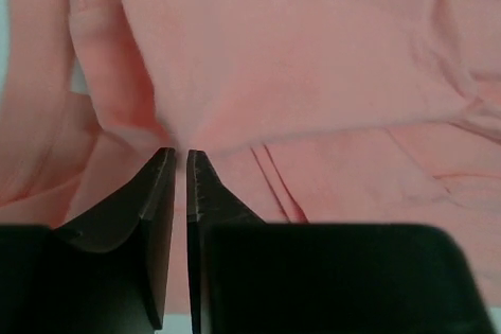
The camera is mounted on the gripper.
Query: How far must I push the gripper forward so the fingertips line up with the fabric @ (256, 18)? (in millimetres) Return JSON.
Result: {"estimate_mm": 79}
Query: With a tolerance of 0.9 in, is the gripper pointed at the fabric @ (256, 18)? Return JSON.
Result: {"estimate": false}
